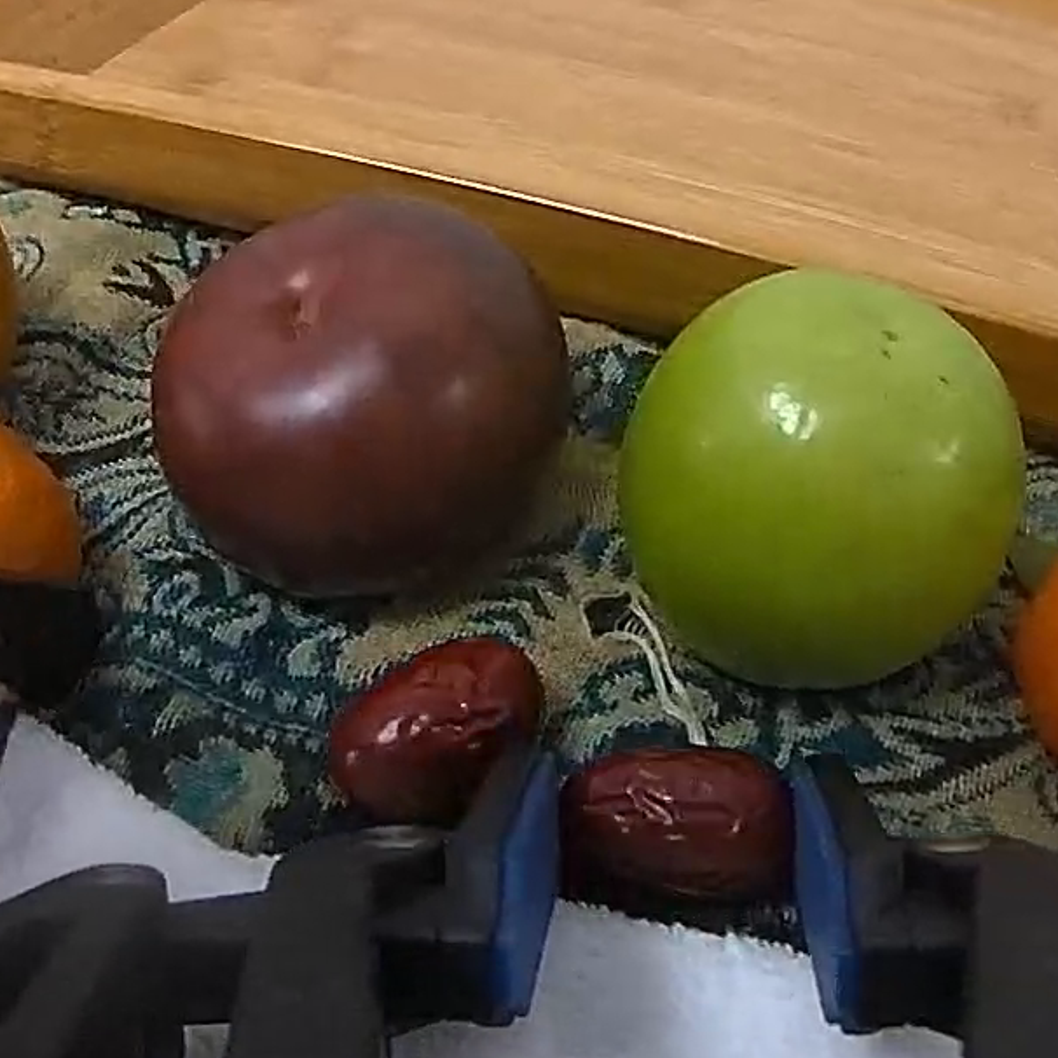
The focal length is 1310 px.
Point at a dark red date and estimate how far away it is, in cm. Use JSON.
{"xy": [414, 742], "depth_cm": 15.7}
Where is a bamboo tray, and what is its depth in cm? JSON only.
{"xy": [687, 74], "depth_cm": 30.7}
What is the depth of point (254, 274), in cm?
18.4
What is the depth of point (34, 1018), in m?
0.065
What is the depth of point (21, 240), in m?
0.241
